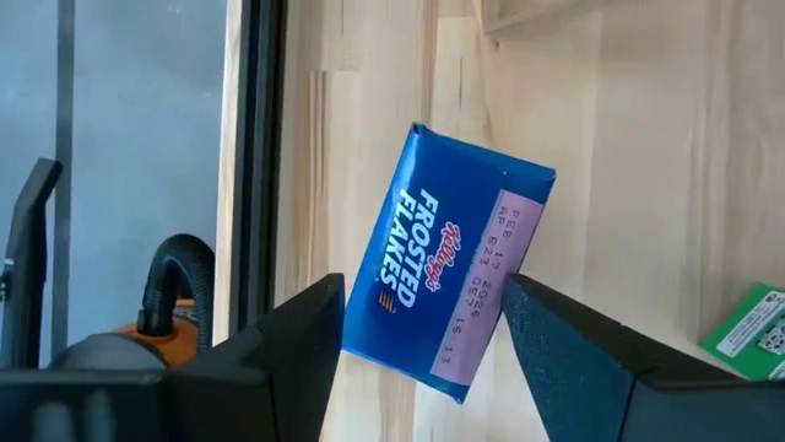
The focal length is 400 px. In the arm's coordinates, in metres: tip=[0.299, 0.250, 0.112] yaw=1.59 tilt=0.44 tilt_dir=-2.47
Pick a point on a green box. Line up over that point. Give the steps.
Green box: pixel (745, 343)
Spot straight below the gripper: (432, 293)
Gap right in the image ≈ 0.120 m
Gap up in the image ≈ -0.033 m
Image right, in the arm's axes = (cos(yaw), sin(yaw)) = (cos(1.59), sin(1.59)) = (-0.019, 1.000)
Image up, in the arm's axes = (-sin(yaw), cos(yaw)) = (-1.000, -0.019)
Move = gap right × image right + gap up × image up = 0.120 × (-0.019, 1.000) + (-0.033) × (-1.000, -0.019) = (0.031, 0.121) m
Target = tip + move = (0.299, 0.250) + (0.031, 0.121) = (0.330, 0.371) m
Length of the move = √(0.031² + 0.121²) = 0.125 m
Already lined up (within 0.02 m)? 0.125 ≥ 0.02, so no
